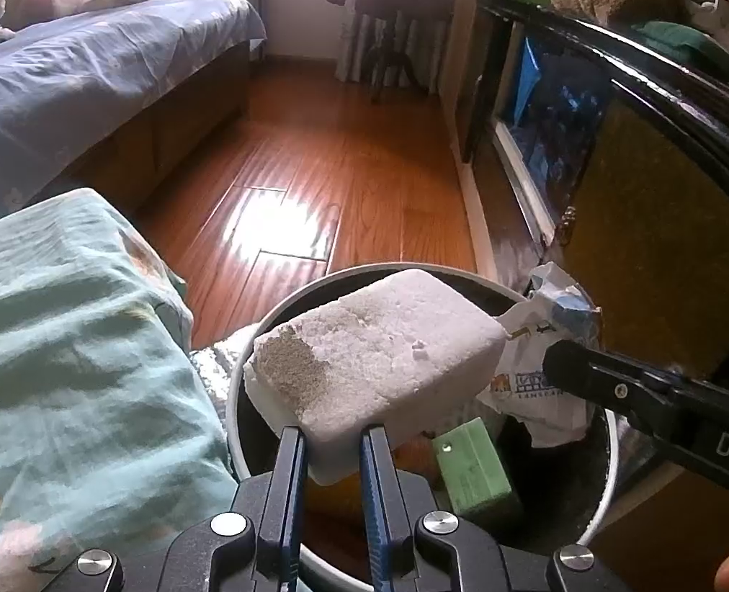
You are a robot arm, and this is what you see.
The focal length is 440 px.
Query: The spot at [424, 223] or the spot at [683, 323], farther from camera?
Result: the spot at [424, 223]
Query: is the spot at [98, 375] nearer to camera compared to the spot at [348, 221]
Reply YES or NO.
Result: YES
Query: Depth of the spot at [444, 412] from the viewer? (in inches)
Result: about 5.4 inches
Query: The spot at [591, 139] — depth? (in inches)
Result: about 18.8 inches
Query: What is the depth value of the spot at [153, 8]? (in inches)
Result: about 35.8 inches
